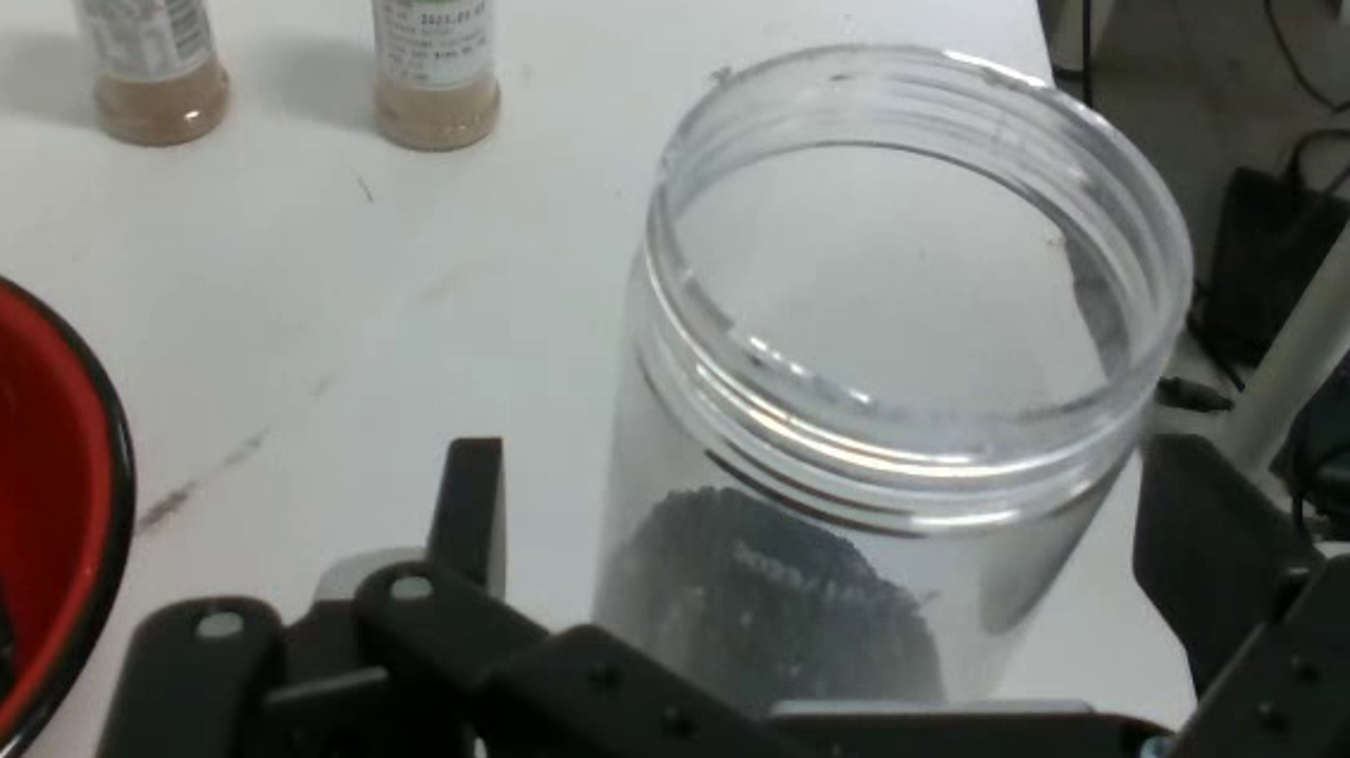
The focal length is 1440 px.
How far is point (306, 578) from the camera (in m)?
0.330
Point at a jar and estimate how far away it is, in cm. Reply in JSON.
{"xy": [912, 272], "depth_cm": 16.9}
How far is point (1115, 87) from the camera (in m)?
1.282
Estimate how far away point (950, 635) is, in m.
0.179
